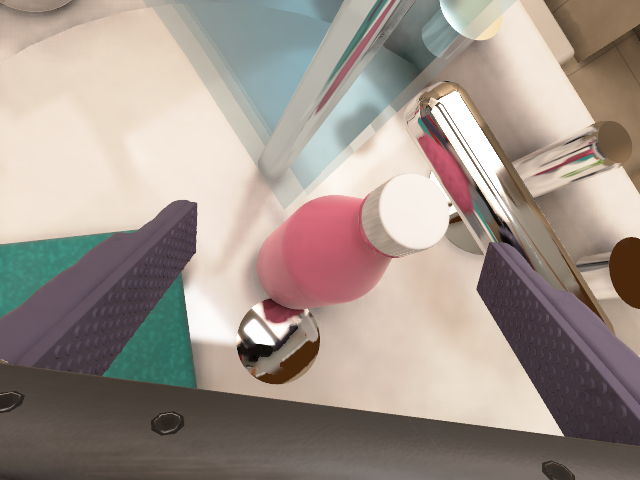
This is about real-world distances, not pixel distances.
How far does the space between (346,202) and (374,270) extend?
0.105 ft

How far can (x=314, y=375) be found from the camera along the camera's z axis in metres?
0.30

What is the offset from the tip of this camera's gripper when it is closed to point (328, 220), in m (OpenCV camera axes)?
(-0.005, -0.011, -0.005)

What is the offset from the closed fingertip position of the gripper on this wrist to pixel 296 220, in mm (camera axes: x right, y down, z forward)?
(-20, -12, 18)

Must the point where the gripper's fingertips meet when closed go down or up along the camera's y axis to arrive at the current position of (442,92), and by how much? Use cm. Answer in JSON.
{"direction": "up", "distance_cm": 6.8}

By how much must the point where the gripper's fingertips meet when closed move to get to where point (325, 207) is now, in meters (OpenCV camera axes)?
(-0.006, -0.018, 0.005)

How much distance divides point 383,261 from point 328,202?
0.134 ft

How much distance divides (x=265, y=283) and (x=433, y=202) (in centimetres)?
14.6

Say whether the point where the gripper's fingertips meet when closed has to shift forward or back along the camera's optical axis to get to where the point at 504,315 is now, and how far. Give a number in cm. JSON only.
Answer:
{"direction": "back", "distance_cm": 3.0}

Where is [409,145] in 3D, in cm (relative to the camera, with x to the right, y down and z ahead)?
(6.8, -7.2, 35.5)

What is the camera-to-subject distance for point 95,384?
0.07 meters

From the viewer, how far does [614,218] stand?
0.32 m

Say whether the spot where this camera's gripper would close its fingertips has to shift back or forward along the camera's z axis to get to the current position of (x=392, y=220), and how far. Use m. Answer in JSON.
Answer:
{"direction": "back", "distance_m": 0.049}

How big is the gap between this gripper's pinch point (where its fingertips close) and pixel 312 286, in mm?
27

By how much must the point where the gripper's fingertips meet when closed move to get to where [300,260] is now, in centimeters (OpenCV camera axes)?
(-1.8, 0.7, 1.0)

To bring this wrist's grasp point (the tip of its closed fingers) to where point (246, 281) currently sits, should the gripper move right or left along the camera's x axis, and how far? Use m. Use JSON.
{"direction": "left", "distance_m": 0.056}

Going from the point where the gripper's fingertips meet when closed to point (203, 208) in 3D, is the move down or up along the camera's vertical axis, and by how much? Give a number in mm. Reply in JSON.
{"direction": "up", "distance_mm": 23}

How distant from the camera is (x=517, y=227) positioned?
0.21m

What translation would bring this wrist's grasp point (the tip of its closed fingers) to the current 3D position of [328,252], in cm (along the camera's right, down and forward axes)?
(-0.5, 0.2, -0.6)

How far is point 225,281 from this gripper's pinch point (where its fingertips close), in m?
0.11
